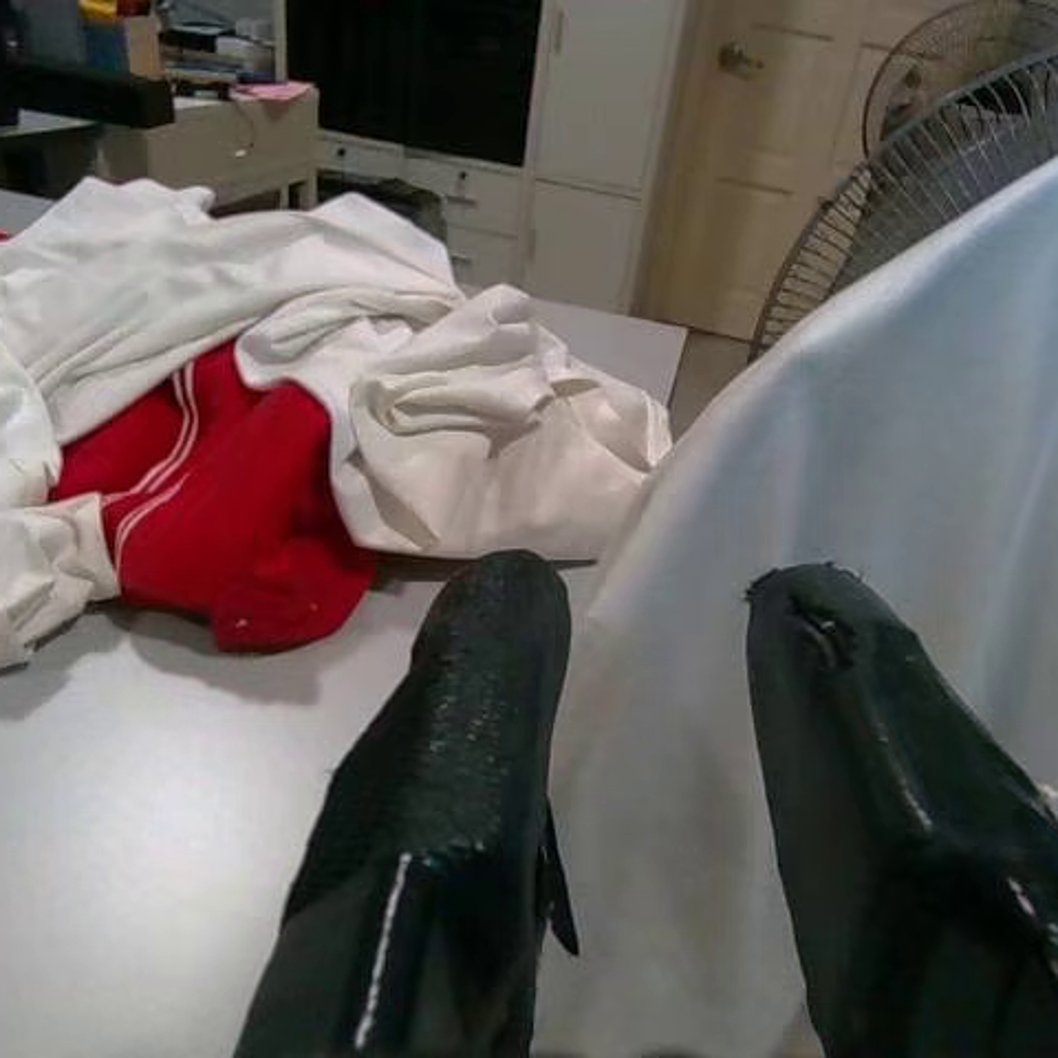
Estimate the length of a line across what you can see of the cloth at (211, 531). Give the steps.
True size ≈ 8.5 cm
Edges: (122, 593), (328, 452)
Size in the image = √((328 − 122)² + (593 − 452)²) = 250 px
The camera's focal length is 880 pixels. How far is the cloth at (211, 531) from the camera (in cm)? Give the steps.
Distance from the camera = focal length × true size / size in the image = 880 × 8.5 / 250 = 29.9 cm
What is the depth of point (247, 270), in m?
0.408
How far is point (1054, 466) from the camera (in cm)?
15.9
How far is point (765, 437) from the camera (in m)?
0.124
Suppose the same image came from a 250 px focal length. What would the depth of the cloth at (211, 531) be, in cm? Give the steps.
Distance from the camera = focal length × true size / size in the image = 250 × 8.5 / 250 = 8.5 cm
